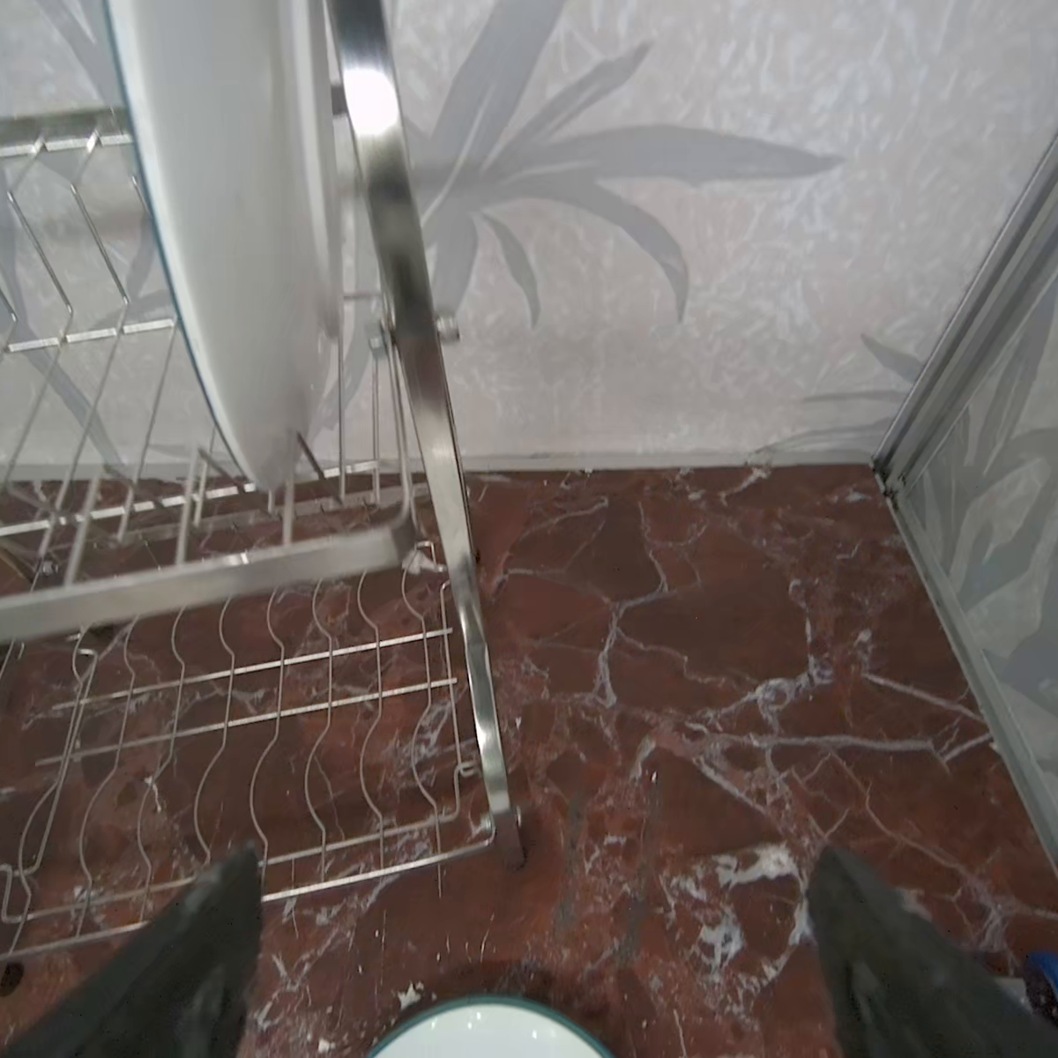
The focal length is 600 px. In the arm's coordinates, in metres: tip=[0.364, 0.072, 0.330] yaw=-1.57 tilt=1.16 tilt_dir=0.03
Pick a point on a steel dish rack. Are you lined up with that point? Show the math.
Steel dish rack: at (235, 666)
Going straight down, the gripper lands at: (549, 1006)
Error right in the picture ≈ -0.244 m
Error up in the picture ≈ 0.206 m
Picture right, in the arm's axes = (cos(yaw), sin(yaw)) = (cos(-1.57), sin(-1.57)) = (0.001, -1.000)
Picture up, in the arm's axes = (-sin(yaw), cos(yaw)) = (1.000, 0.001)
Move = error right * picture right + error up * picture up = -0.244 * (0.001, -1.000) + 0.206 * (1.000, 0.001) = (0.206, 0.244) m
New position = tip + move = (0.364, 0.072) + (0.206, 0.244) = (0.570, 0.316) m
Length of the move = sqrt(0.206^2 + 0.244^2) = 0.319 m
Lined up (within 0.02 m)? 0.319 >= 0.02, so no
